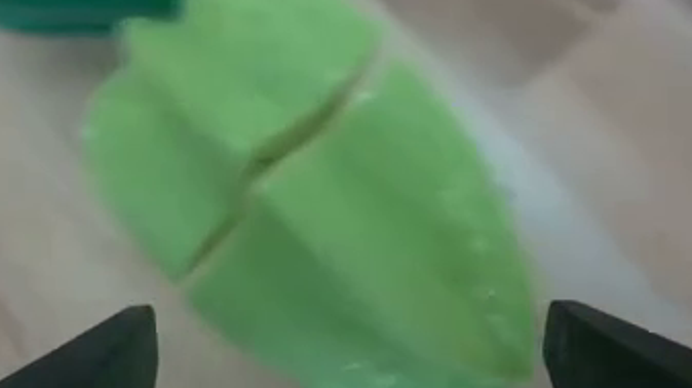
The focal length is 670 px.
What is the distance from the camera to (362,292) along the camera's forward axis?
0.089 m

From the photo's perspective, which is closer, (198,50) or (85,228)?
(198,50)

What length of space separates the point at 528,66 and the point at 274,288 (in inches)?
2.60

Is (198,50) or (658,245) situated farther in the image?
(658,245)

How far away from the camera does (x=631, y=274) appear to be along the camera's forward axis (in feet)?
0.391

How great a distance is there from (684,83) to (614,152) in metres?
0.017

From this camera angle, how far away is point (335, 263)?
8.8cm

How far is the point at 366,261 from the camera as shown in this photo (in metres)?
0.089

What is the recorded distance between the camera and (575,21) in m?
0.126

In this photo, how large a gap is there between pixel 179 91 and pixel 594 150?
2.92 inches

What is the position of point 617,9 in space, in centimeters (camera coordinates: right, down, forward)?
(4.9, -3.3, 12.6)

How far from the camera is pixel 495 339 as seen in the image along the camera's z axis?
0.314ft

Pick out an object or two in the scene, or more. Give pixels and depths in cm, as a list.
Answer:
- light green leafy vegetable (309, 210): 8.8 cm

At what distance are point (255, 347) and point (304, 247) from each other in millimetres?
21

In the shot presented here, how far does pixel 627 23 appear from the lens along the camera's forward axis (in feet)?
0.410

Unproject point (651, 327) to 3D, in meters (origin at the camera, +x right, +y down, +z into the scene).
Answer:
(0.052, 0.023, 0.118)

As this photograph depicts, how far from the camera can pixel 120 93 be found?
9.8 centimetres
